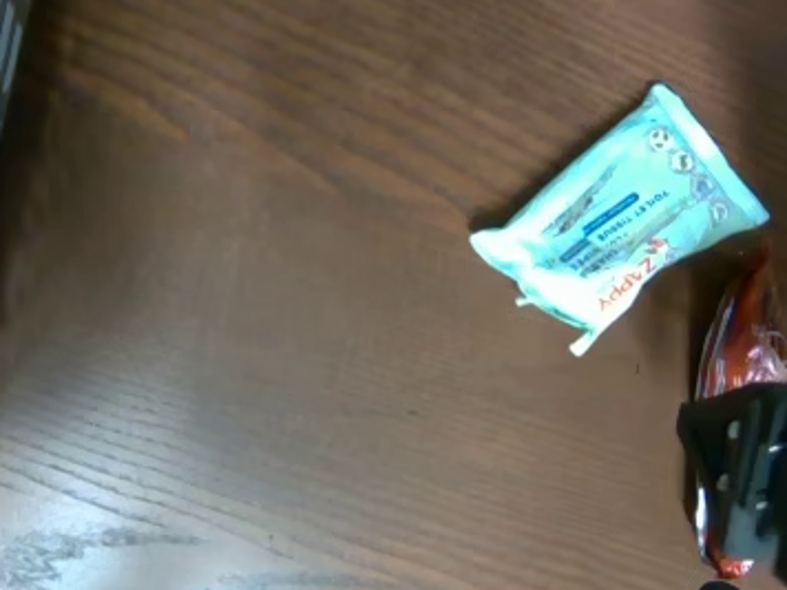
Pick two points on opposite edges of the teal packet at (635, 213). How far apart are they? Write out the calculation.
True span ≈ 12.7 cm
Opposite edges: (525, 304), (717, 147)
Apparent span = √((717 − 525)² + (304 − 147)²) = 248 px
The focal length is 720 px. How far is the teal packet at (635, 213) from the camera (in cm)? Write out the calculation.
Depth = focal length × true span ÷ apparent span = 720 × 12.7 ÷ 248 = 36.9 cm
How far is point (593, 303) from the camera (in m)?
0.33
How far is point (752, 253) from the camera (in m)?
0.38
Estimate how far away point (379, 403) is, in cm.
36.1
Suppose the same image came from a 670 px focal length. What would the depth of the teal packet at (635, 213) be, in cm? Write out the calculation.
Depth = focal length × true span ÷ apparent span = 670 × 12.7 ÷ 248 = 34.3 cm
